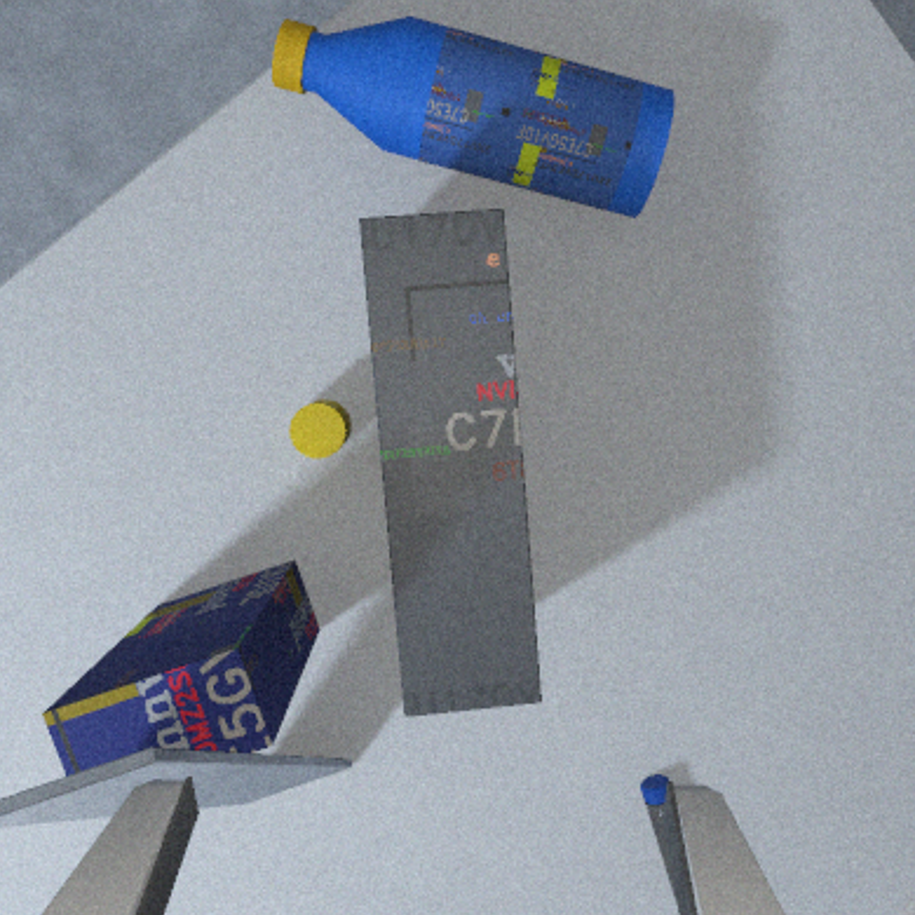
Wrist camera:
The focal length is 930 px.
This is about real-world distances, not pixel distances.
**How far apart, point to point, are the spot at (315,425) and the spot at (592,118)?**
18.8 centimetres

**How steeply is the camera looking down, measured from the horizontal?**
83 degrees

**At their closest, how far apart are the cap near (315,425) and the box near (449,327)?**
2.1 centimetres

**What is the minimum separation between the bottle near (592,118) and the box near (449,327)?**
2.5 centimetres

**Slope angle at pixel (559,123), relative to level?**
9 degrees

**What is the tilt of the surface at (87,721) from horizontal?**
0 degrees

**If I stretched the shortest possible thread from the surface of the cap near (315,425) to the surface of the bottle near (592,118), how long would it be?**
12.1 centimetres

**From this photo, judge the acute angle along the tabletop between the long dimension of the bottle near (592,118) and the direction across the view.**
14 degrees

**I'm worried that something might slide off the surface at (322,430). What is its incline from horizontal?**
0 degrees

